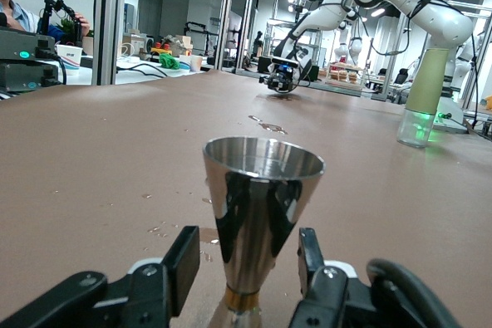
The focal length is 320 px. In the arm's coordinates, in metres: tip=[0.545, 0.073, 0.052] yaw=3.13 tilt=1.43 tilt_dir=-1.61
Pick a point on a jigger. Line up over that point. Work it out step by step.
Jigger: at (263, 178)
Spot straight below the gripper: below the picture
Offset right in the picture ≈ -0.001 m
Offset up in the picture ≈ -0.050 m (measured in the arm's xy plane; from this camera angle, the point appears above the landing spot)
Picture right, in the arm's axes = (cos(yaw), sin(yaw)) = (cos(3.13), sin(3.13)) = (-1.000, 0.012)
Picture up, in the arm's axes = (-sin(yaw), cos(yaw)) = (-0.012, -1.000)
Move = offset right × picture right + offset up × picture up = -0.001 × (-1.000, 0.012) + (-0.050) × (-0.012, -1.000) = (0.002, 0.050) m
Goal = tip + move = (0.545, 0.073) + (0.002, 0.050) = (0.547, 0.123) m
Distance to move = √(0.002² + 0.050²) = 0.050 m
Already lined up (within 0.02 m)? 0.050 ≥ 0.02, so no
